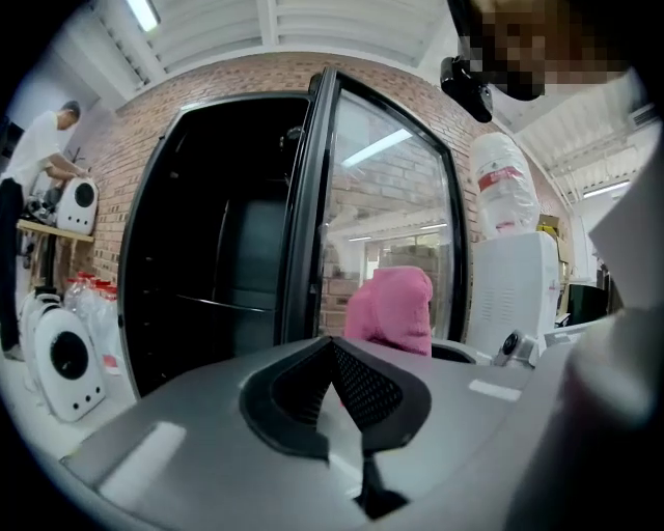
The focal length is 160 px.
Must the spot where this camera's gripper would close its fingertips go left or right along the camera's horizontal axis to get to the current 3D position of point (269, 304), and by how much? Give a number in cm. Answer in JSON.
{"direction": "left", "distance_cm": 20.9}

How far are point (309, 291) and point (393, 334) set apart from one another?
0.077 metres

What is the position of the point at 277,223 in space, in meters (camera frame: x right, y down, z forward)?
(-0.183, -0.134, 0.509)

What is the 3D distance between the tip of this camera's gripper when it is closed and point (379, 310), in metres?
0.034

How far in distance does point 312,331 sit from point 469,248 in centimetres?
36.4

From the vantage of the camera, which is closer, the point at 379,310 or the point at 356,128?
the point at 379,310

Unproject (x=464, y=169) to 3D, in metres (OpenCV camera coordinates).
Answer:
(0.822, -0.577, 0.708)

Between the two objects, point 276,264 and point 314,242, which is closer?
point 314,242

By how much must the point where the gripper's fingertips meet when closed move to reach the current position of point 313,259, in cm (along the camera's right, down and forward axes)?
(-2.3, -5.6, 2.8)

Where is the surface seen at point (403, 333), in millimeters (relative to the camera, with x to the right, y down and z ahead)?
(54, 54, 106)

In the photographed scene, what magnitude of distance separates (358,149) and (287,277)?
22.5cm

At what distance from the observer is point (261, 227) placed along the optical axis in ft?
1.654

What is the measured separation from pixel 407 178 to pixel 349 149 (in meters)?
0.132

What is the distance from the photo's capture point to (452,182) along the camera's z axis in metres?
0.299

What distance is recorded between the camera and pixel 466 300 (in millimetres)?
265

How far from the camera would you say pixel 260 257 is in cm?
49.6

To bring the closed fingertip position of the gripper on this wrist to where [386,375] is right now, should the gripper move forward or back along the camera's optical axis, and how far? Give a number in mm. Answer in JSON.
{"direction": "back", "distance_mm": 53}

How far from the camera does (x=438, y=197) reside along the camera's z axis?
29.3cm

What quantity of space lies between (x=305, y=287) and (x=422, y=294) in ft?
0.301

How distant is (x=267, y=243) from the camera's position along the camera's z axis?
50.2 centimetres

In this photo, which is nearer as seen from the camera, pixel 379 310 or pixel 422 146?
pixel 379 310

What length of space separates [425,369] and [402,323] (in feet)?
0.179

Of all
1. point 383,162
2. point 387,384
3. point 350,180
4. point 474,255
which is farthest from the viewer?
point 474,255

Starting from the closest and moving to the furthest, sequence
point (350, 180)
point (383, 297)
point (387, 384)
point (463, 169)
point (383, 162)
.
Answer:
1. point (387, 384)
2. point (383, 297)
3. point (350, 180)
4. point (383, 162)
5. point (463, 169)

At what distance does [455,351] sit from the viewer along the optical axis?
0.344 ft

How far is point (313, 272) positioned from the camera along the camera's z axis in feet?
0.456

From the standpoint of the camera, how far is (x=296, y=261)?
0.419 ft
